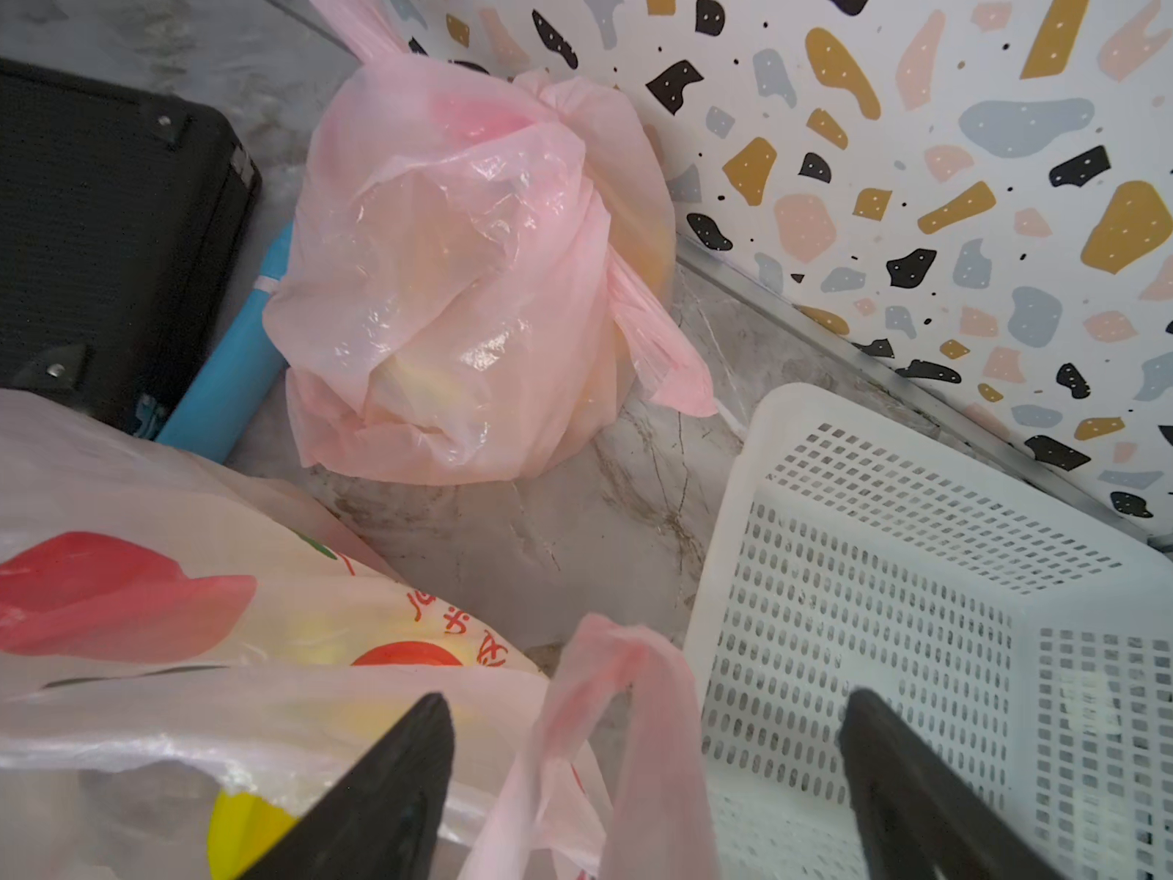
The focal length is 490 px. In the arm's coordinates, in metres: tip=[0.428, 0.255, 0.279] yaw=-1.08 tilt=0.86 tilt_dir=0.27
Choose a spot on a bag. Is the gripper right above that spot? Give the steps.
Bag: at (467, 316)
Where the gripper would land: (560, 663)
Offset right in the image ≈ -0.064 m
Offset up in the image ≈ 0.147 m
Image right, in the arm's axes = (cos(yaw), sin(yaw)) = (cos(-1.08), sin(-1.08)) = (0.471, -0.882)
Image up, in the arm's axes = (-sin(yaw), cos(yaw)) = (0.882, 0.471)
Move = offset right × image right + offset up × image up = -0.064 × (0.471, -0.882) + 0.147 × (0.882, 0.471) = (0.100, 0.126) m
Goal = tip + move = (0.428, 0.255) + (0.100, 0.126) = (0.528, 0.381) m
Distance to move = √(0.100² + 0.126²) = 0.161 m
Lined up (within 0.02 m)? 0.161 ≥ 0.02, so no
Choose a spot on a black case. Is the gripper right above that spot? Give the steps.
Black case: at (105, 178)
Where the gripper would land: (560, 663)
Offset right in the image ≈ -0.282 m
Offset up in the image ≈ 0.243 m
Image right, in the arm's axes = (cos(yaw), sin(yaw)) = (cos(-1.08), sin(-1.08)) = (0.471, -0.882)
Image up, in the arm's axes = (-sin(yaw), cos(yaw)) = (0.882, 0.471)
Move = offset right × image right + offset up × image up = -0.282 × (0.471, -0.882) + 0.243 × (0.882, 0.471) = (0.082, 0.363) m
Goal = tip + move = (0.428, 0.255) + (0.082, 0.363) = (0.510, 0.618) m
Distance to move = √(0.082² + 0.363²) = 0.372 m
Lined up (within 0.02 m)? 0.372 ≥ 0.02, so no
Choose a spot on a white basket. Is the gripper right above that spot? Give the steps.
White basket: at (897, 573)
Where the gripper would land: (560, 663)
Offset right in the image ≈ 0.266 m
Offset up in the image ≈ 0.062 m
Image right, in the arm's axes = (cos(yaw), sin(yaw)) = (cos(-1.08), sin(-1.08)) = (0.471, -0.882)
Image up, in the arm's axes = (-sin(yaw), cos(yaw)) = (0.882, 0.471)
Move = offset right × image right + offset up × image up = 0.266 × (0.471, -0.882) + 0.062 × (0.882, 0.471) = (0.180, -0.205) m
Goal = tip + move = (0.428, 0.255) + (0.180, -0.205) = (0.608, 0.050) m
Distance to move = √(0.180² + (-0.205)²) = 0.273 m
Lined up (within 0.02 m)? 0.273 ≥ 0.02, so no
